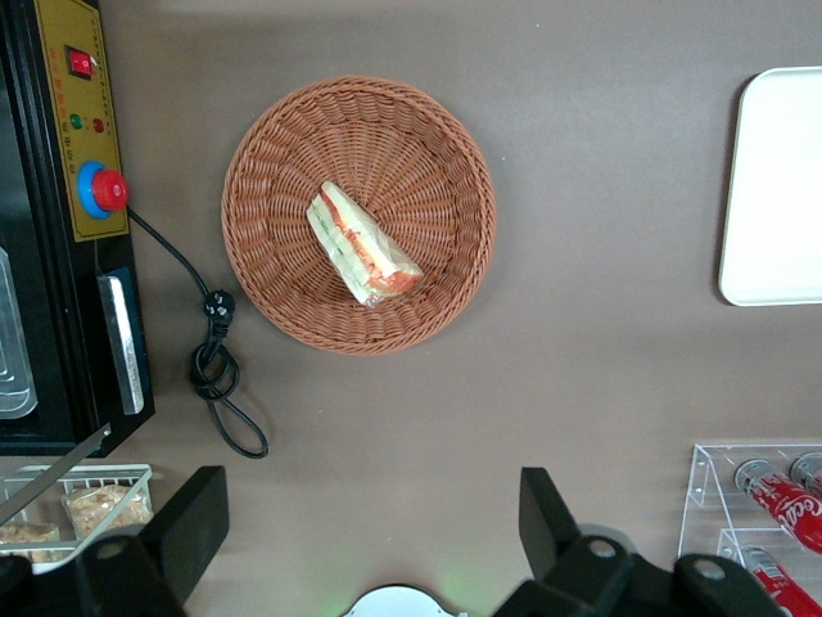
The basket at pixel (373, 135) is approximately two hundred ninety millimetres in width.
The distance from the camera to the basket at pixel (373, 135) comes out to five hundred forty-seven millimetres.
